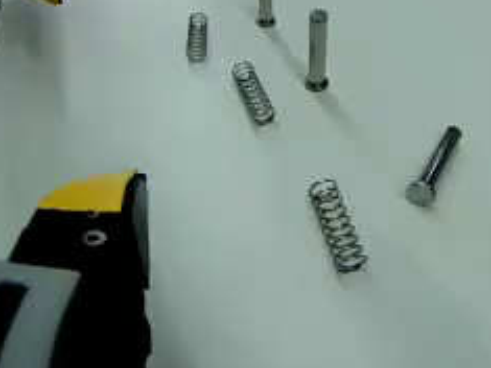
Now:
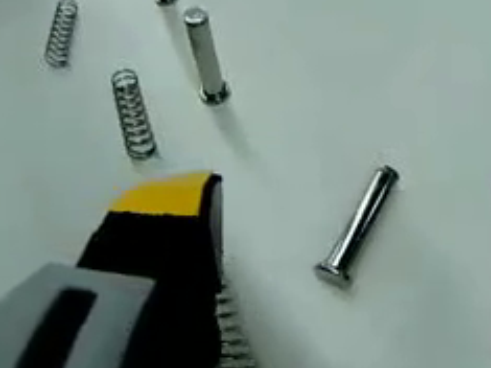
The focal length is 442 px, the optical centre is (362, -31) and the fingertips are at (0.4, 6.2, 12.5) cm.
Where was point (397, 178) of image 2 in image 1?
[460, 135]
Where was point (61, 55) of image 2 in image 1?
[199, 52]
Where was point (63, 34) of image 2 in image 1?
[200, 36]
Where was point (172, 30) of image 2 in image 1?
[274, 42]
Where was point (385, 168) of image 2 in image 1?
[452, 127]
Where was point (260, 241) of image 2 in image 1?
[361, 175]
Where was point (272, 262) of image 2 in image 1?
[372, 189]
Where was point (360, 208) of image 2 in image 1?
[437, 149]
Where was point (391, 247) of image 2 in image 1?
[460, 179]
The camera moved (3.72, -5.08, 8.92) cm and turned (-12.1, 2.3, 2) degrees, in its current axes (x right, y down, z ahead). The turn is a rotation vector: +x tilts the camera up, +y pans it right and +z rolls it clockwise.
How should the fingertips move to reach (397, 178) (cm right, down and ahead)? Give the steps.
Same point in image 1: (460, 135)
Lens distortion: noticeable, but triangulation still works here
With the camera's turn undone = (460, 135) rotated by (12.1, -2.3, -2) degrees = (441, 31)
Parallax in y = 31 − 178 = -147 px
Pixels from centre = 31 − (-31) = 62 px
Depth = (focal length × move down − pixels from centre × move ahead) / parallax = (442 × (-5.08) − 62 × 8.92) / (-147) = (-2245.36 − 553.04) / (-147) = -2798.4 / (-147) = 19.0 cm
Right of the camera ≈ 1.6 cm
Down from the camera ≈ 9.8 cm
Offset = (right, down, depth) − fingertips = (1.6, 9.8, 19.0) − (0.4, 6.2, 12.5) = (1.2, 3.6, 6.5) cm
Would closing now pinch that exact spot? no
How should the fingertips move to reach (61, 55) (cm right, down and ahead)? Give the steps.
Same point in image 1: (199, 52)
Lens distortion: too large to triangulate
Depth by eye ≈ 22.5 cm
Right of the camera ≈ -18.8 cm
Down from the camera ≈ 5.4 cm
Offset = (right, down, depth) − fingertips = (-18.8, 5.4, 22.5) − (0.4, 6.2, 12.5) = (-19.2, -0.8, 10.0) cm
Would closing now pinch that exact spot? no
